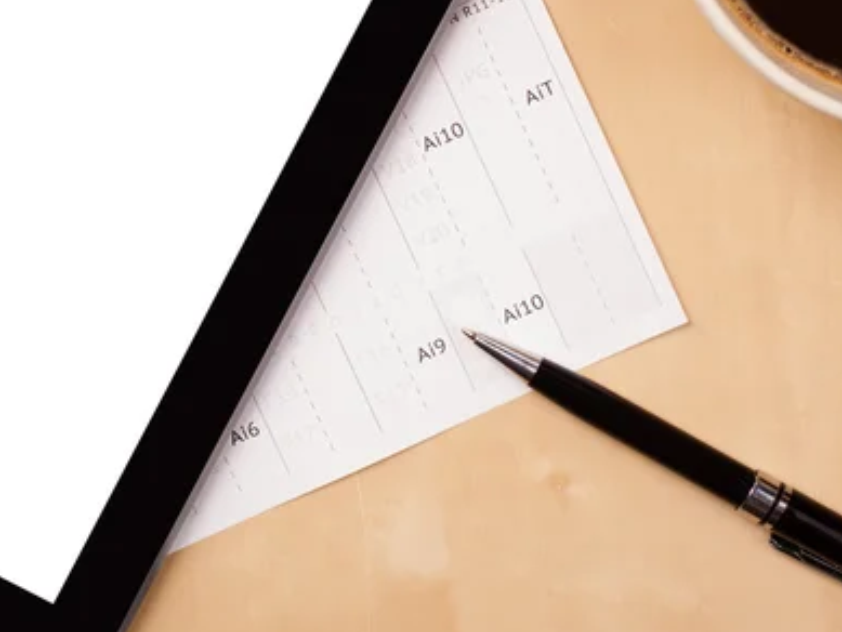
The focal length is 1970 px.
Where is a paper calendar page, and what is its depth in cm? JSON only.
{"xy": [449, 260], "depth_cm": 48.2}
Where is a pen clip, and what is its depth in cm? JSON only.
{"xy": [838, 572], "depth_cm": 48.4}
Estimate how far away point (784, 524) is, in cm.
48.0
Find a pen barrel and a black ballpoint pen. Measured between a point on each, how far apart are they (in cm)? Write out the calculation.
Pen barrel: at (643, 431), depth ≈ 47.9 cm
Black ballpoint pen: at (741, 490), depth ≈ 47.9 cm
Difference across the image ≈ 2.8 cm
Depth difference = 47.9 - 47.9 = 0.0 cm
Straight-line distance = √(difference across the image² + depth difference²) = √(2.8² + 0.0²) = 2.8 cm
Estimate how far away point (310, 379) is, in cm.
48.2
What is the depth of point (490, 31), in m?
0.480
